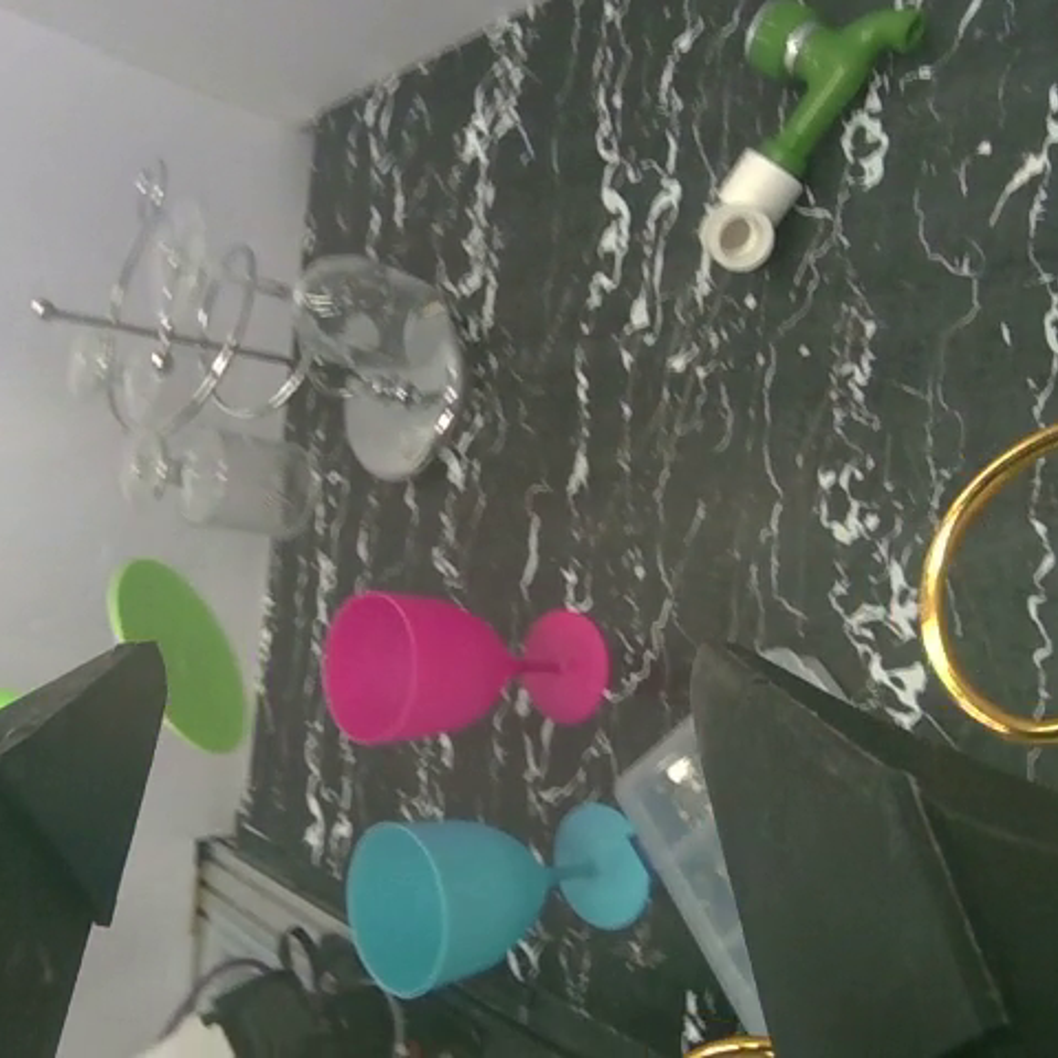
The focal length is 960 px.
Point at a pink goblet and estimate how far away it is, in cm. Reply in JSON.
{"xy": [419, 666], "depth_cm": 50.4}
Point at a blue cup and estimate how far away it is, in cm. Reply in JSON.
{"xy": [446, 882], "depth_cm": 47.1}
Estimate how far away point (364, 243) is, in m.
0.857
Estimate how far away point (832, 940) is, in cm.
9.8
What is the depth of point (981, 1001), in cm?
7.1
